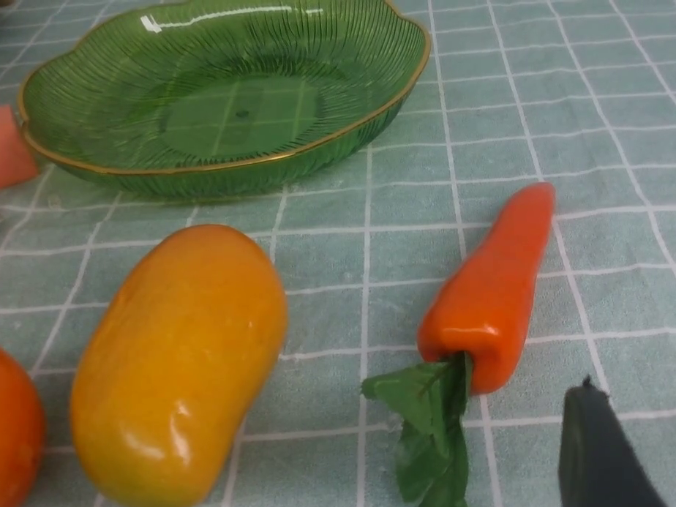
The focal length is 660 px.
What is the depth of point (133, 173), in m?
0.338
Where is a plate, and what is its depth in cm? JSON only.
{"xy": [210, 97], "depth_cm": 46.1}
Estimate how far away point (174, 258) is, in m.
0.257
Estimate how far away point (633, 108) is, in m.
0.415
